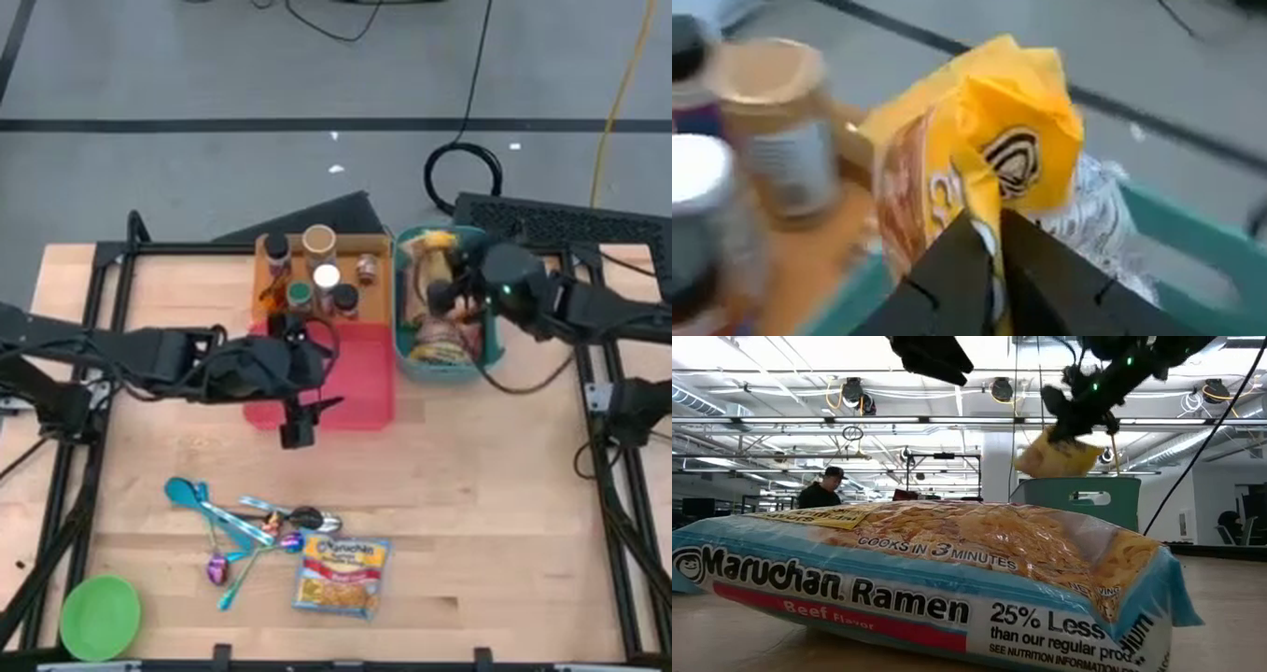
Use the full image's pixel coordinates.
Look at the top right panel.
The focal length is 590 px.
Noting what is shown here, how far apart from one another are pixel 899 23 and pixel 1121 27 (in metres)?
0.760

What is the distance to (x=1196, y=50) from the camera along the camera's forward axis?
1.926 m

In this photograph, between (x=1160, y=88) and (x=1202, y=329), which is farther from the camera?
(x=1160, y=88)

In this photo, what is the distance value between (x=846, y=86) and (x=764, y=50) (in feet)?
4.872

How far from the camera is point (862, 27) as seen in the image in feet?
6.596

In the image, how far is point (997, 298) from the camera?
8.9 centimetres

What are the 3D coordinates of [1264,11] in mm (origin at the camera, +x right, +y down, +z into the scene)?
(1009, -539, 2069)

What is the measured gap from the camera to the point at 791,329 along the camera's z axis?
13.18 inches

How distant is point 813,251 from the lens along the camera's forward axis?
0.372 meters

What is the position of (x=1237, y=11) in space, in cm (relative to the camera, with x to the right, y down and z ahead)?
(92.2, -54.3, 208.2)

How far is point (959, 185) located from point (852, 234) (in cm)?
29.4

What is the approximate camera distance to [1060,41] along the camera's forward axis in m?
1.957

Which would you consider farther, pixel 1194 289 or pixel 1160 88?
pixel 1160 88

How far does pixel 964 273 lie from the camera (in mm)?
79

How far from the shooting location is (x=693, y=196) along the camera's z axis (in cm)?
26.4

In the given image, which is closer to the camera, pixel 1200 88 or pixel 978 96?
pixel 978 96

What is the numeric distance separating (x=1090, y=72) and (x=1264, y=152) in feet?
1.732
